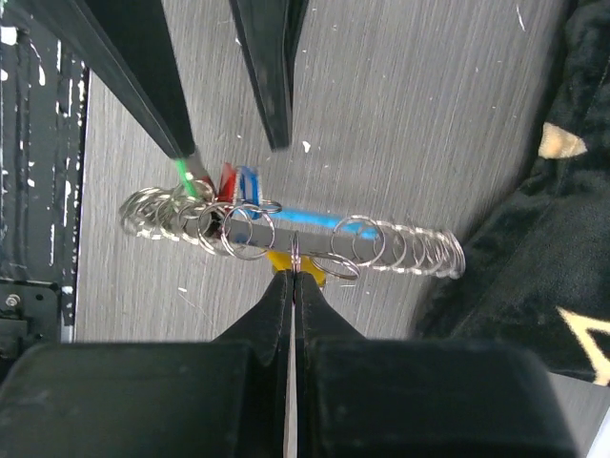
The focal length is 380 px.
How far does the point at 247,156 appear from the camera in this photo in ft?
1.137

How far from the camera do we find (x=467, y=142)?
1.254 feet

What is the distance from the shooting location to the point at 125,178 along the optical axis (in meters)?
0.332

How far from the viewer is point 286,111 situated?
0.356ft

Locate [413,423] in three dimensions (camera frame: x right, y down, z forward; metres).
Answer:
(0.009, 0.015, 0.030)

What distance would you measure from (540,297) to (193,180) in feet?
0.972

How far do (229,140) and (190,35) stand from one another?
9.1 centimetres

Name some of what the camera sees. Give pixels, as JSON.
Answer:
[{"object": "keyring", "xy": [295, 256]}]

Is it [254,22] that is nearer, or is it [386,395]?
[386,395]

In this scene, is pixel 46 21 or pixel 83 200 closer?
pixel 46 21

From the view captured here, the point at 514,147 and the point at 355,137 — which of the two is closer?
the point at 355,137

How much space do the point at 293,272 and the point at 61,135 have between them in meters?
0.281

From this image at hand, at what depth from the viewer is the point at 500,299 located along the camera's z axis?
0.333 m

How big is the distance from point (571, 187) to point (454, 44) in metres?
0.169

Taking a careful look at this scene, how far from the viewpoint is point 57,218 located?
331 millimetres

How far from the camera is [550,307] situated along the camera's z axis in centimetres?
30.2

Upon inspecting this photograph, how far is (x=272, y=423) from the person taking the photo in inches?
2.53

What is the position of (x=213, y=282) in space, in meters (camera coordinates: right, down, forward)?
(-0.086, 0.050, 0.374)
